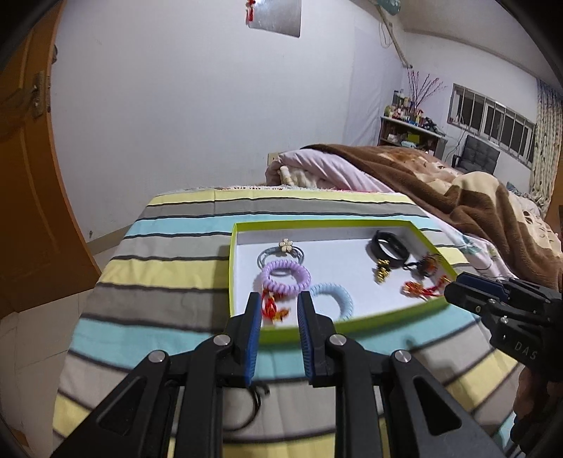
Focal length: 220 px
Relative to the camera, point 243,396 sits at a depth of 13.8 cm.
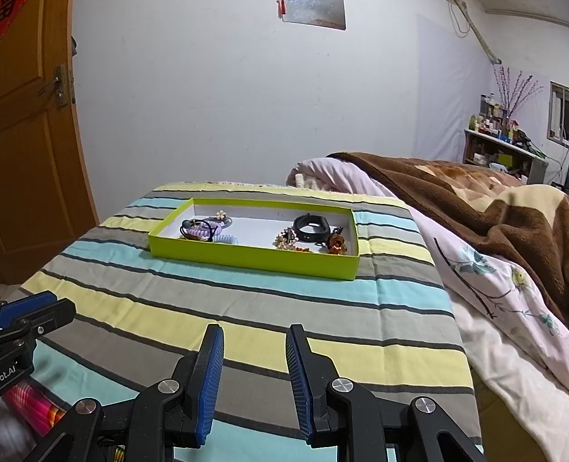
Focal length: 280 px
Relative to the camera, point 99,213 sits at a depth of 131.2 cm.
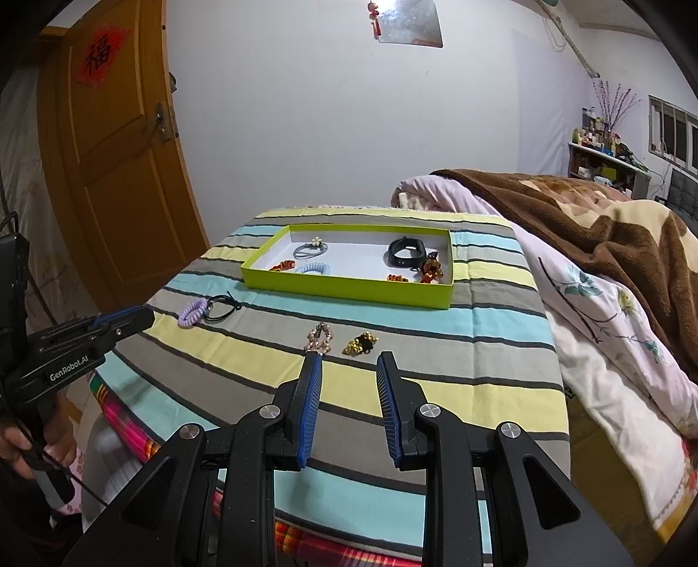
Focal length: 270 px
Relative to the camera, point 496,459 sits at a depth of 5.9 cm.
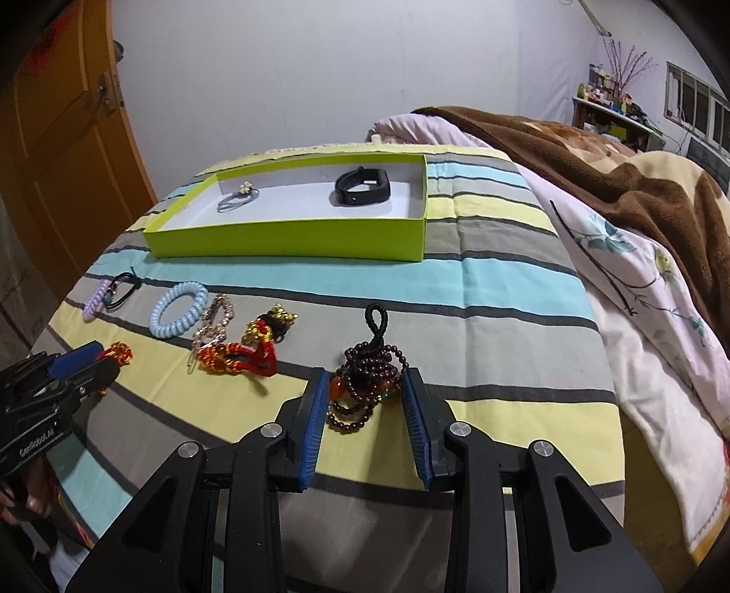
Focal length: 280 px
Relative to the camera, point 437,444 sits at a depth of 7.3 cm.
